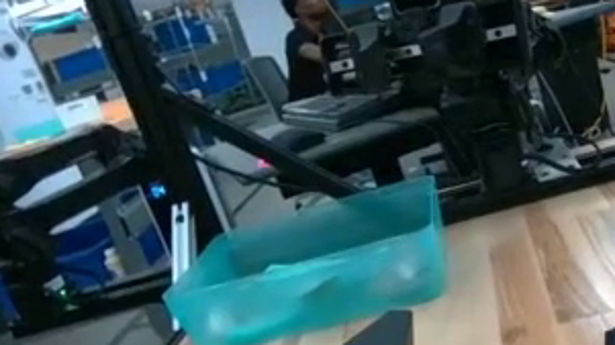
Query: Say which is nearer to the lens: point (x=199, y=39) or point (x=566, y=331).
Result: point (x=566, y=331)
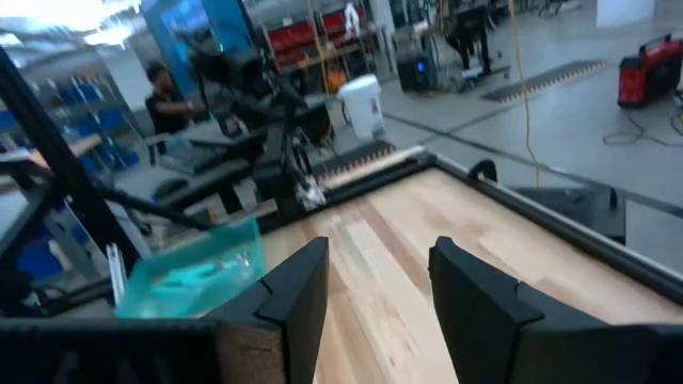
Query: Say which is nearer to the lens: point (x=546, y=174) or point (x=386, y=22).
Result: point (x=546, y=174)
